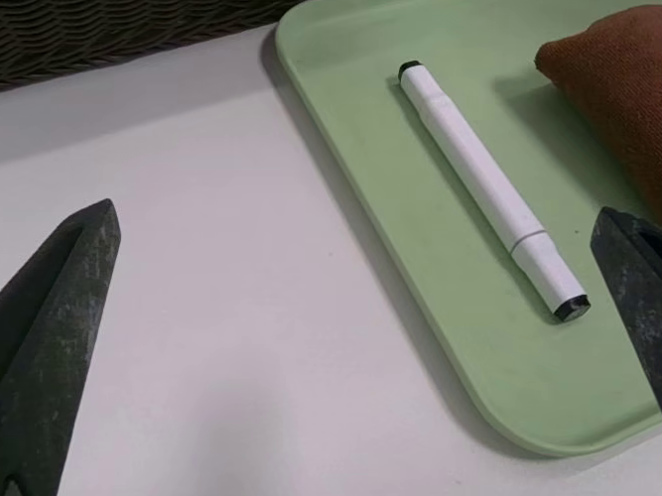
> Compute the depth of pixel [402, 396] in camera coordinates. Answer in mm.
approx. 248 mm
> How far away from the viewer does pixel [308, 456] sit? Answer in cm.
approx. 23.3 cm
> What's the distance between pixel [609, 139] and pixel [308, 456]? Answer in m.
approx. 0.197 m
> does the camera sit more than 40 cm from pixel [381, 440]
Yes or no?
no
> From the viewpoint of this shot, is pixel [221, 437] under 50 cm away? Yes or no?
yes
